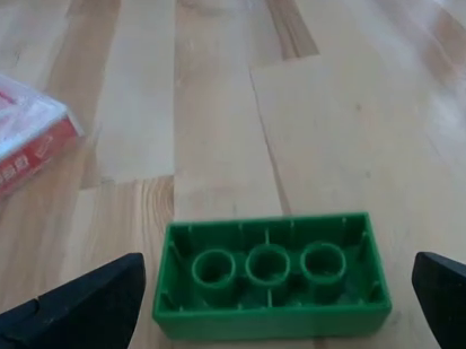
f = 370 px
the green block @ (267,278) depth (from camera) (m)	0.112
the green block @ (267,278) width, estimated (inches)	1.4
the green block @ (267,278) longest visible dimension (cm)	6.3
